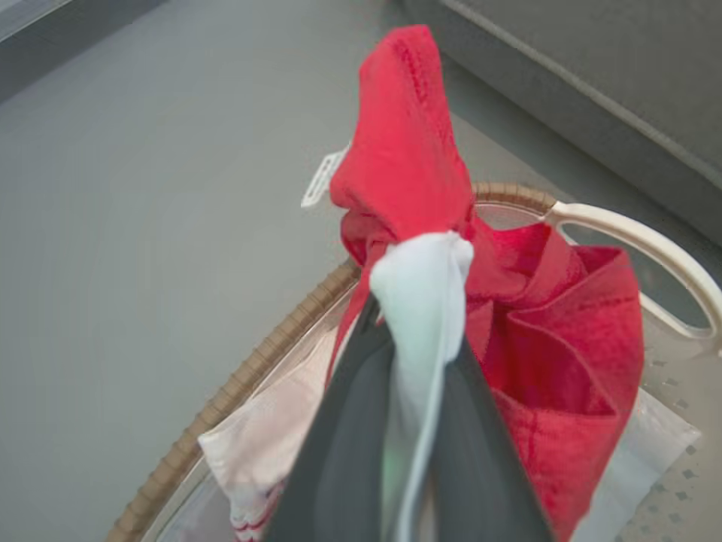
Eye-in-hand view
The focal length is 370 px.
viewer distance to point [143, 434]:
31.4 cm
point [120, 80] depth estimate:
42.8 cm
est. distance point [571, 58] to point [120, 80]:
45.7 cm
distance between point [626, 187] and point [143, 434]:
52.3 cm
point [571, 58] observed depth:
25.6 cm
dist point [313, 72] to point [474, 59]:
19.7 cm
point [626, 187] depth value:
36.4 cm
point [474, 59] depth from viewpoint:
32.3 cm
